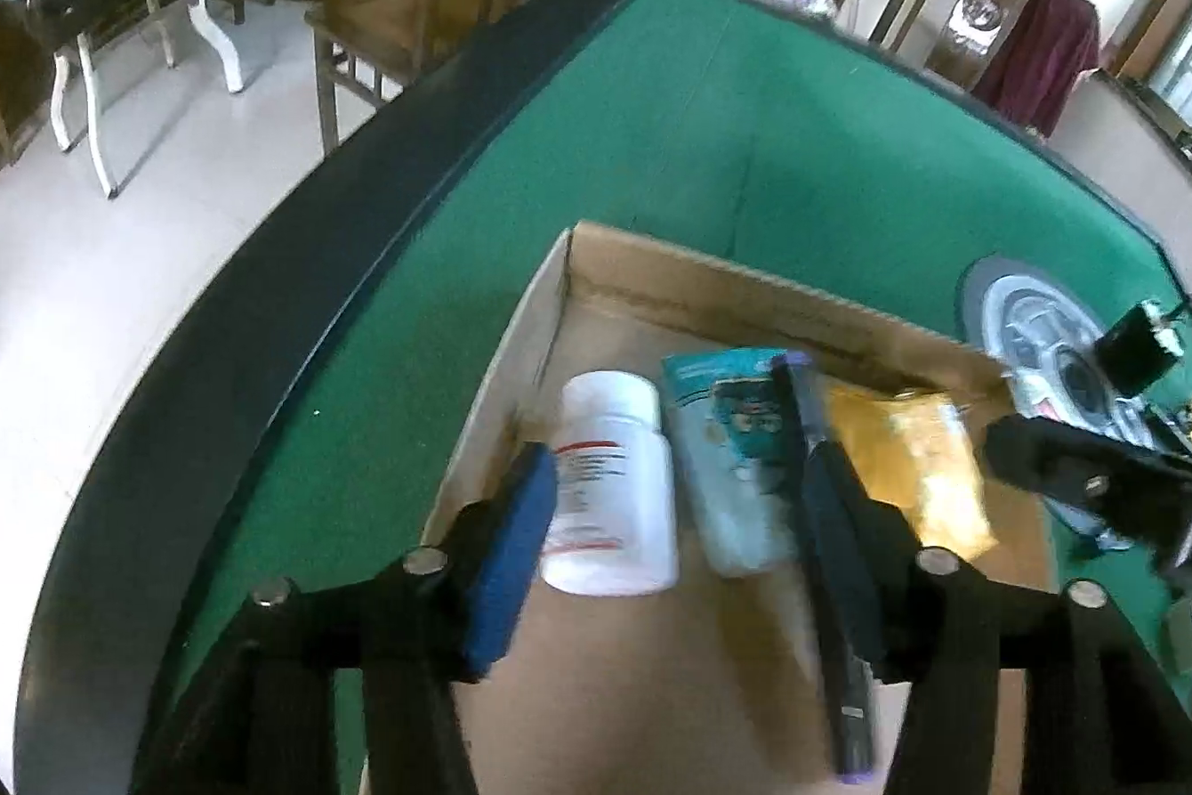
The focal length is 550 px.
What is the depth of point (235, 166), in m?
1.02
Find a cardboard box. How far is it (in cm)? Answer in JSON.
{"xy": [651, 734], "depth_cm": 11.1}
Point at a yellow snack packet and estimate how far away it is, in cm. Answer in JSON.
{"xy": [907, 444], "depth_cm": 16.0}
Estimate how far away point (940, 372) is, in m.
0.20
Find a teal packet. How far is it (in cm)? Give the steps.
Position in the image: (725, 420)
Edge pixels: (680, 467), (786, 458)
Size in the image = √((786 - 680)² + (467 - 458)²) = 106 px
True size ≈ 2.9 cm
Distance = focal length · true size / size in the image = 550 · 2.9 / 106 = 15.0 cm
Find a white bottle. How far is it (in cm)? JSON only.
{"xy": [611, 540], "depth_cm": 12.2}
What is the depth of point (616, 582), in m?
0.12
